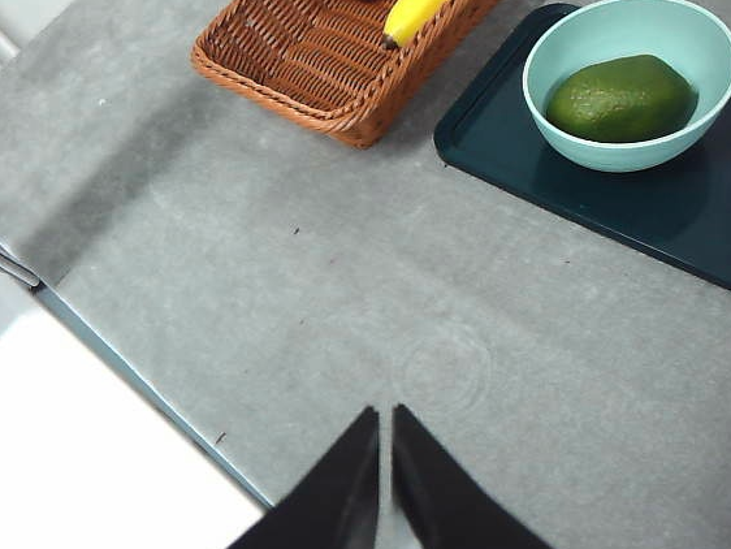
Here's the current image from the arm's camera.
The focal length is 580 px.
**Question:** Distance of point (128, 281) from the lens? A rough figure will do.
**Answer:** about 19 inches

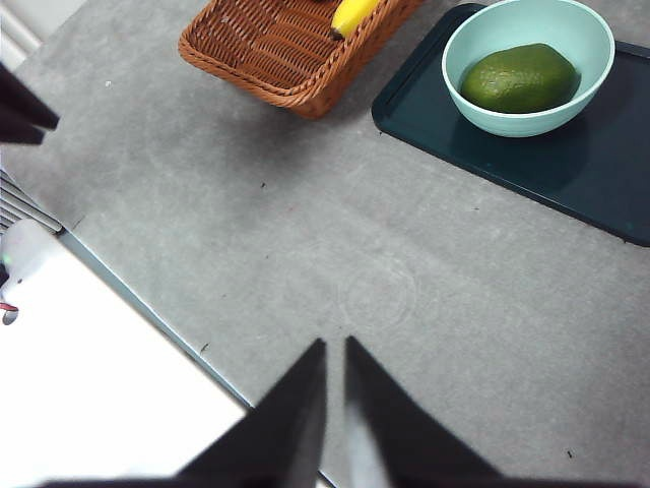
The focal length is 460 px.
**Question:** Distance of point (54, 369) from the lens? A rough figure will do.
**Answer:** about 16 inches

